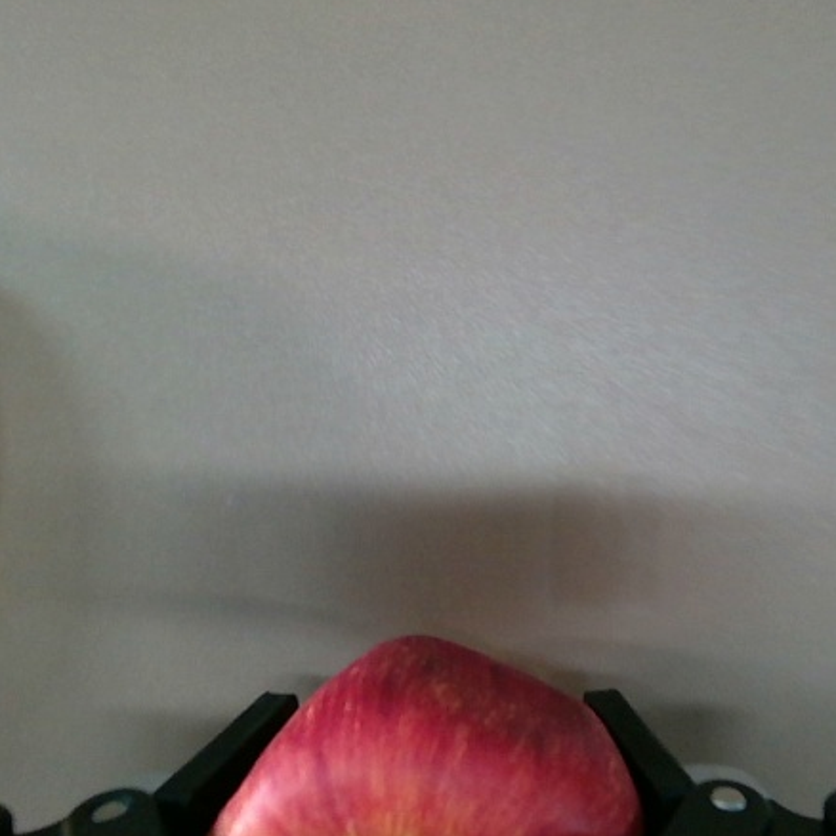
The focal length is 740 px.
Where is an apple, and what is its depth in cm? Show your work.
Position in the image: (436, 766)
Opposite edges: (258, 760), (623, 760)
Apparent size = 623 - 258 = 365 px
Actual size ≈ 5.5 cm
Depth = focal length * actual size / apparent size = 740 * 5.5 / 365 = 11.2 cm
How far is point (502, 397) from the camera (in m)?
0.163
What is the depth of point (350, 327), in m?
0.165
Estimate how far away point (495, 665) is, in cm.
12.7
